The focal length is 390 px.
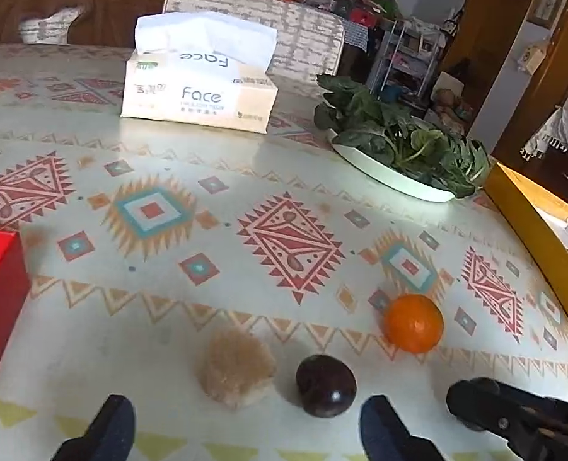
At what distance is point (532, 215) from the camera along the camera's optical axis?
0.40 metres

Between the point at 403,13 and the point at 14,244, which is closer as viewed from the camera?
the point at 14,244

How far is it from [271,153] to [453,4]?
421.3 cm

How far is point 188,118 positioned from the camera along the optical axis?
337mm

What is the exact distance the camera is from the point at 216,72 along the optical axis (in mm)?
325

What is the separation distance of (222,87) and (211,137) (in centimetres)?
4.7

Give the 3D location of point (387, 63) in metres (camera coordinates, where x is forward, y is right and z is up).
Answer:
(3.588, 1.055, 1.713)

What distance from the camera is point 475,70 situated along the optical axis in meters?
3.08

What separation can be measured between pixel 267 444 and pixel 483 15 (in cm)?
407.9

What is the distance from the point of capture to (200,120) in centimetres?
34.1

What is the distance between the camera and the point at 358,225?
293 mm

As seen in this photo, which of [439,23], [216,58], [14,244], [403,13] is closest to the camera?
[14,244]

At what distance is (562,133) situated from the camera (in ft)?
4.65

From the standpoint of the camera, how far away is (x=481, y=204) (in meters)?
0.45

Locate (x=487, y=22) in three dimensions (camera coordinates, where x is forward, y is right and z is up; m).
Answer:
(2.920, 1.928, 2.043)

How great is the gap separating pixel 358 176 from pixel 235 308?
22.1cm

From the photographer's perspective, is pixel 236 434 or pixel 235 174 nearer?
pixel 236 434
